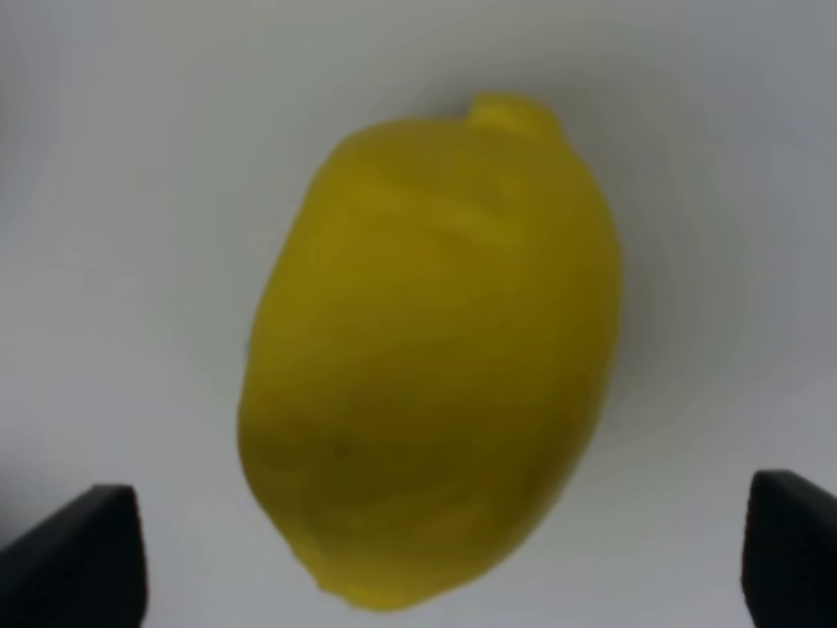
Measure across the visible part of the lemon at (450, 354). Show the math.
Actual size ≈ 5.9 cm
Opposite edges: (258, 311), (605, 390)
Size in pixels = √((605 - 258)² + (390 - 311)²) = 356 px
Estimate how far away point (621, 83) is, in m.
0.16
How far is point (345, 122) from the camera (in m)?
0.17
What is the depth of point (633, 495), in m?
0.17
